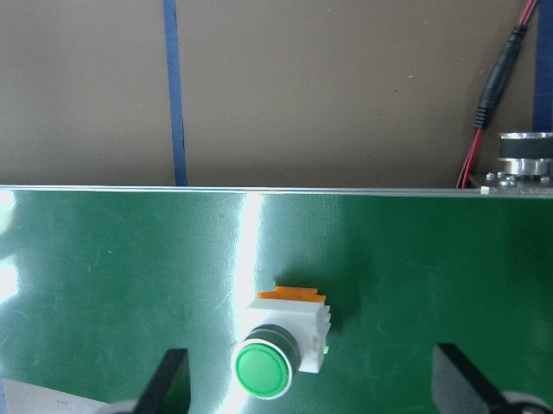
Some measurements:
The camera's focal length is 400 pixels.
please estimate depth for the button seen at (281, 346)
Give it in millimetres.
approx. 185 millimetres
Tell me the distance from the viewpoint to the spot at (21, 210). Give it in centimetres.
approx. 27.9 centimetres
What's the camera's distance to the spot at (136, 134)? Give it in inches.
approx. 12.5 inches
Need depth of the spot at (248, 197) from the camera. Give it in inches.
approx. 8.9 inches
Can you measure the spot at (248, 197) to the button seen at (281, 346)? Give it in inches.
approx. 3.3 inches
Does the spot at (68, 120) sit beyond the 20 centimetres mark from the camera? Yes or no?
yes
